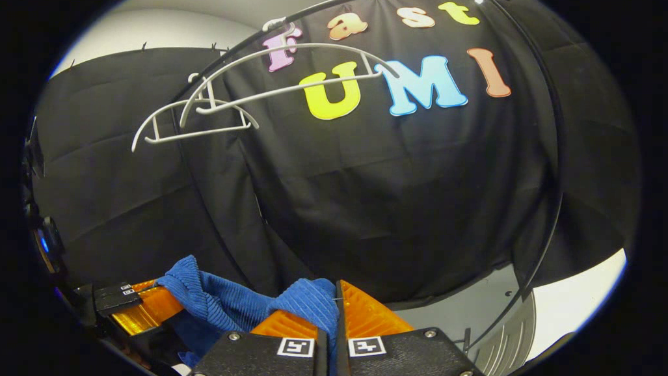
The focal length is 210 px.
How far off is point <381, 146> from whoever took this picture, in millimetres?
Around 780 mm.
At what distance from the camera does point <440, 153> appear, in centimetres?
About 70.2 cm from the camera.
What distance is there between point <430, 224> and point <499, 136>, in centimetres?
Best guess: 50.9 cm.
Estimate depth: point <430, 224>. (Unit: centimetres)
75.8 cm or so.
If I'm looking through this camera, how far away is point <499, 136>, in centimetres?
That's 61.9 cm.
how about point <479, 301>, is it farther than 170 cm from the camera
No.
